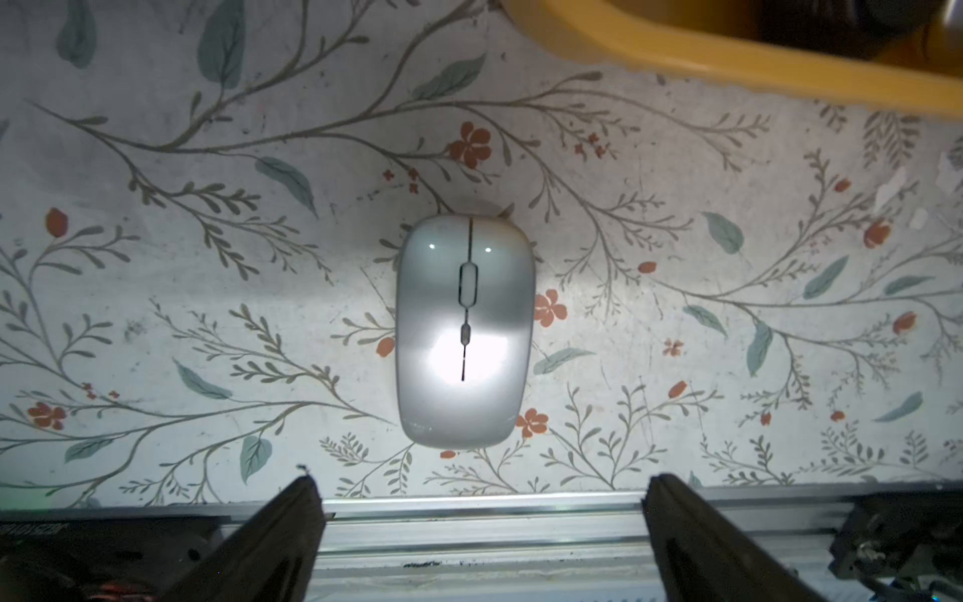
Wrist-cam up/down from the tool axis toward the mice ... up
lateral correction for the mice ... 5 mm to the left
